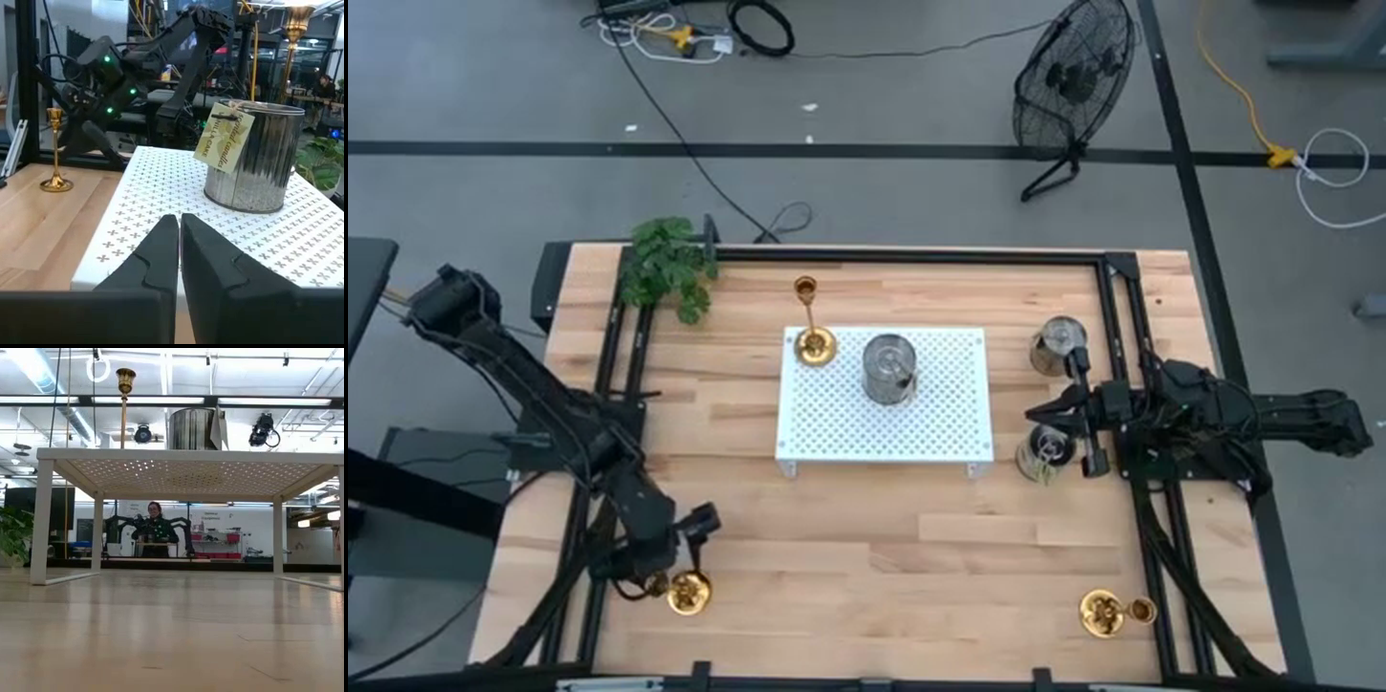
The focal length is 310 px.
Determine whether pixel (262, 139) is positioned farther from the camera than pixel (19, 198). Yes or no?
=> No
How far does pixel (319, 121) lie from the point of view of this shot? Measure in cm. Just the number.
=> 463.9
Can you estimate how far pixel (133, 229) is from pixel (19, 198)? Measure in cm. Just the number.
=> 43.0
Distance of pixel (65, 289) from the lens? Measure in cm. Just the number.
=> 35.6
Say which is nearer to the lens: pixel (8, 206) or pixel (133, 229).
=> pixel (133, 229)
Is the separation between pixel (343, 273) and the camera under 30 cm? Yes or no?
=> Yes
